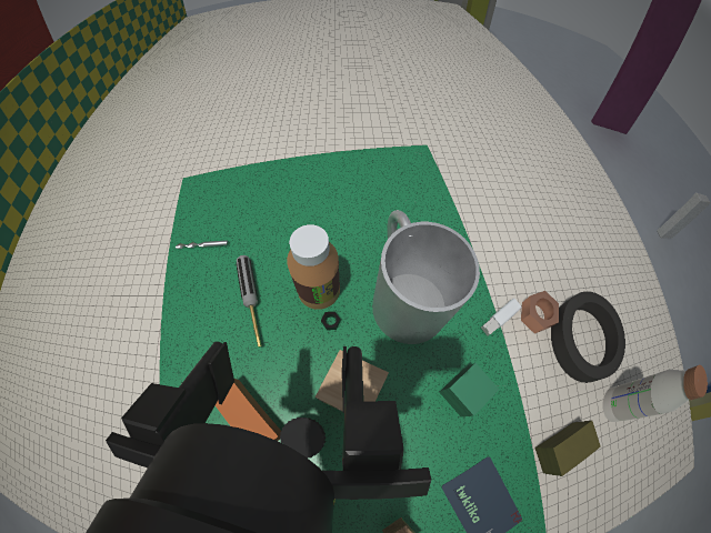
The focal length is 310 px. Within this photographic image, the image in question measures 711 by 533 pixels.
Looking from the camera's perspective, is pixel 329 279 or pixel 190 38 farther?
pixel 190 38

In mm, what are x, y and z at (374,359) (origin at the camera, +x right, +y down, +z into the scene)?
(18, 87, 284)

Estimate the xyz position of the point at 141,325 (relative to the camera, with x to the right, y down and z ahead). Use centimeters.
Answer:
(-24.0, 6.7, 29.0)

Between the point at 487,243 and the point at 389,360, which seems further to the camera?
the point at 487,243

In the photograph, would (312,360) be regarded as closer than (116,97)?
Yes

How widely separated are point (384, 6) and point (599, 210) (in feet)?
3.117

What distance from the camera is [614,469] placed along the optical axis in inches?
8.45

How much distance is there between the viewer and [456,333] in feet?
0.972

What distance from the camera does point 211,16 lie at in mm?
817

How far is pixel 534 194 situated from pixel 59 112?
93.7 centimetres

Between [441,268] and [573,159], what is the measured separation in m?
0.396

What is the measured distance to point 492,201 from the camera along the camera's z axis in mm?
381

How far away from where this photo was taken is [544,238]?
357 millimetres

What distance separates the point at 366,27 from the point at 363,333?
81.2 cm

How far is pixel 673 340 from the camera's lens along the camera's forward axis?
0.930ft

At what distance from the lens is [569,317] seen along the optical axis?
0.280m

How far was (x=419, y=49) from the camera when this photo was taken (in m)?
0.610
